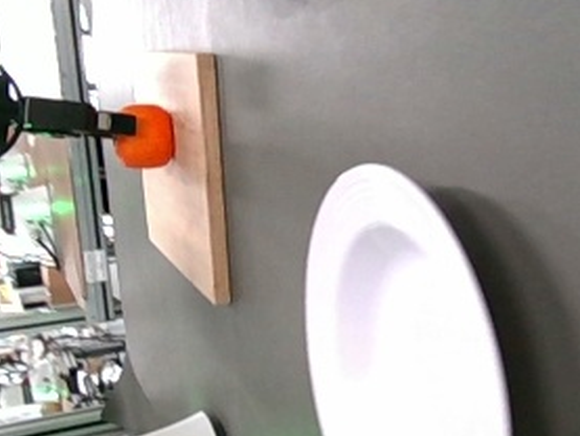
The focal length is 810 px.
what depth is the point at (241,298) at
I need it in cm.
Roughly 76.2 centimetres.
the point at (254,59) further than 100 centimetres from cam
No.
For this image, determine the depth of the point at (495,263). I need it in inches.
Roughly 14.2 inches.
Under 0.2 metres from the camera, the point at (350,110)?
No.
